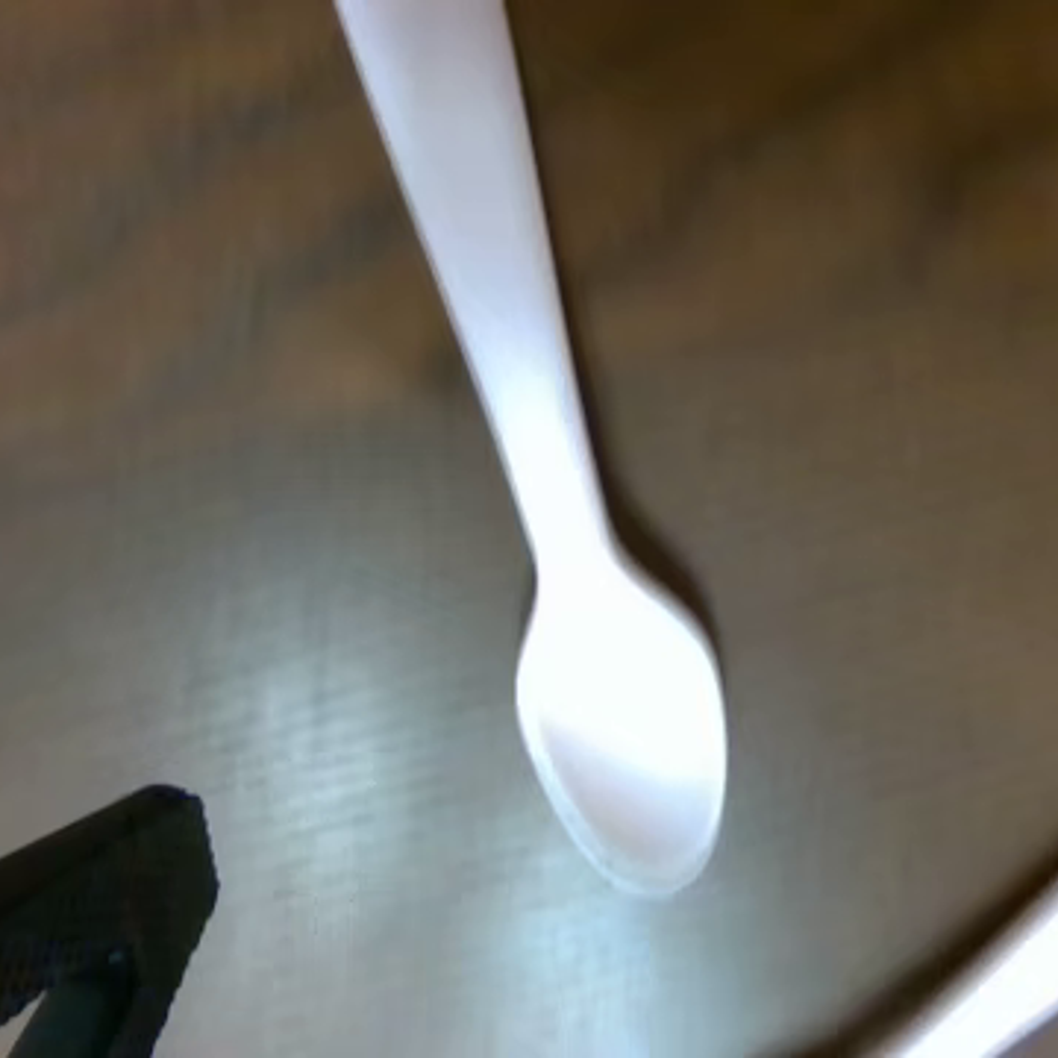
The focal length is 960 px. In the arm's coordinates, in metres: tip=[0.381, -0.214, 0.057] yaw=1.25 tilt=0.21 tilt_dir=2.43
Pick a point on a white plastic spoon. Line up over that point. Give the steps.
White plastic spoon: at (621, 680)
Spot straight below the gripper: (611, 652)
Offset right in the image: about 0.002 m
Offset up in the image: about -0.005 m
Image right, in the arm's axes = (cos(yaw), sin(yaw)) = (cos(1.25), sin(1.25)) = (0.315, 0.949)
Image up, in the arm's axes = (-sin(yaw), cos(yaw)) = (-0.949, 0.315)
Move = offset right * image right + offset up * image up = 0.002 * (0.315, 0.949) + (-0.005) * (-0.949, 0.315) = (0.005, 0.000) m
New position = tip + move = (0.381, -0.214) + (0.005, 0.000) = (0.386, -0.214) m
Distance to move = sqrt(0.005^2 + 0.000^2) = 0.005 m
Lined up to begin with (within 0.02 m)? 0.005 < 0.02, so yes
